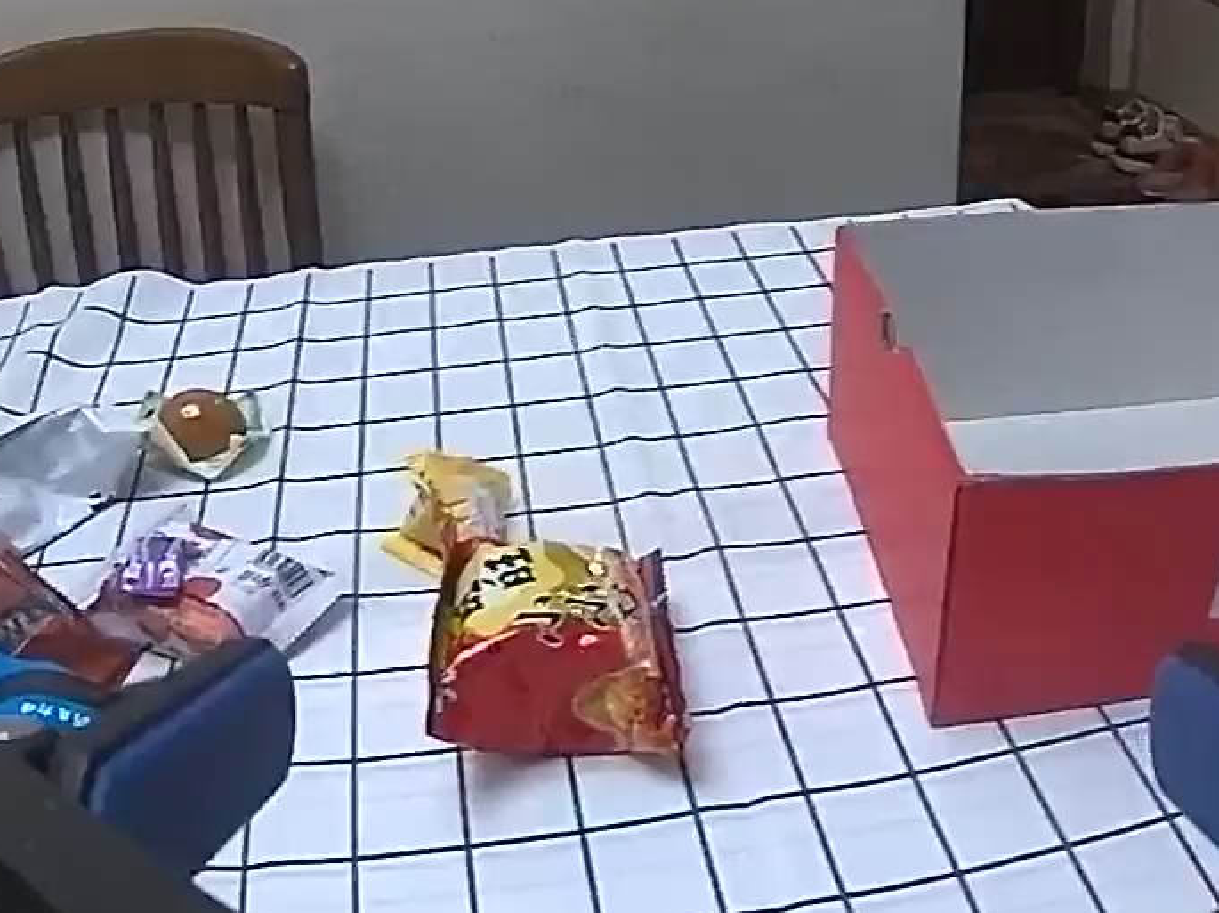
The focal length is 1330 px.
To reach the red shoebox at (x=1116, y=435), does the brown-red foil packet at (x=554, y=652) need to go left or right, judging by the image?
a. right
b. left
a
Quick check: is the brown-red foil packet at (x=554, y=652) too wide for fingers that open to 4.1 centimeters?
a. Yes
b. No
a
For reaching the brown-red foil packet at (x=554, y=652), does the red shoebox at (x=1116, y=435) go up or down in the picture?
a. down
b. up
a
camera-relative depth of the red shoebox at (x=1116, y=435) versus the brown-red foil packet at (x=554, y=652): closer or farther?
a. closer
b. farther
b
